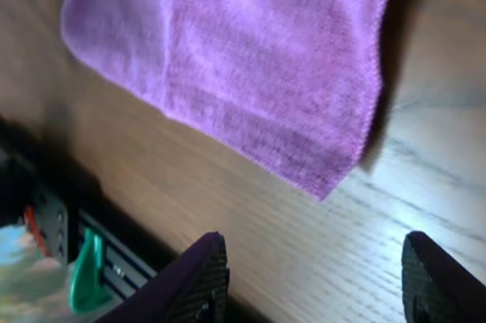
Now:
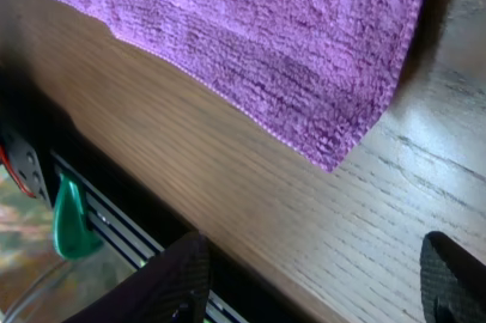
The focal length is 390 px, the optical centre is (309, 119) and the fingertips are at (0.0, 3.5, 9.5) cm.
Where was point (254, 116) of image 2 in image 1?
[270, 169]
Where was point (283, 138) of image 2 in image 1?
[291, 181]
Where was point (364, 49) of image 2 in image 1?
[343, 126]
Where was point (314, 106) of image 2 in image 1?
[312, 160]
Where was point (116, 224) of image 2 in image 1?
[132, 273]
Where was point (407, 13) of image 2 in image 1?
[367, 106]
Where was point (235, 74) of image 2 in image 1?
[257, 142]
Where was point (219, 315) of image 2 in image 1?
out of view
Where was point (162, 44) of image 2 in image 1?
[203, 123]
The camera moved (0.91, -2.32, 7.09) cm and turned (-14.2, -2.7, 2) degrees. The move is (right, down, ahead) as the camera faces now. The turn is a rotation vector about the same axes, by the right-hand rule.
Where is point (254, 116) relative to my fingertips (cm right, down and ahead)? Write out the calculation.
Match in image 1: (270, 169)
Lens distortion: small
Corrected for the turn = (270, 169) rotated by (14.2, 2.7, -2) degrees = (289, 73)
Disparity in y = 73 - 116 = -43 px
Pixels from centre = 73 - 119 = -46 px
Depth = (focal length · move down - pixels from centre · move ahead) / disparity = (390 · (-2.32) - (-46) · 7.09) / (-43) = (-904.8 - (-326.14)) / (-43) = -578.66 / (-43) = 13.5 cm
Right of the camera = (x - centre x) · depth / focal length = (254 - 309) · 13.5 / 390 = -1.9 cm
Down from the camera = (y - centre y) · depth / focal length = (116 - 119) · 13.5 / 390 = -0.1 cm
Offset = (right, down, depth) - fingertips = (-1.9, -0.1, 13.5) - (0.0, 3.5, 9.5) = (-1.9, -3.6, 4.0) cm
Between the fingers? no
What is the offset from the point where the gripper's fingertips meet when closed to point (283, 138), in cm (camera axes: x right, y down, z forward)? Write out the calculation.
Match in image 1: (291, 181)
Lens distortion: small
Corrected for the turn = (291, 181) rotated by (14.2, 2.7, -2) degrees = (310, 84)
Disparity in y = 84 - 138 = -54 px
Pixels from centre = 84 - 119 = -35 px
Depth = (focal length · move down - pixels from centre · move ahead) / disparity = (390 · (-2.32) - (-35) · 7.09) / (-54) = (-904.8 - (-248.15)) / (-54) = -656.65 / (-54) = 12.2 cm
Right of the camera = (x - centre x) · depth / focal length = (283 - 309) · 12.2 / 390 = -0.8 cm
Down from the camera = (y - centre y) · depth / focal length = (138 - 119) · 12.2 / 390 = 0.6 cm
Offset = (right, down, depth) - fingertips = (-0.8, 0.6, 12.2) - (0.0, 3.5, 9.5) = (-0.8, -2.9, 2.7) cm
Between the fingers? no
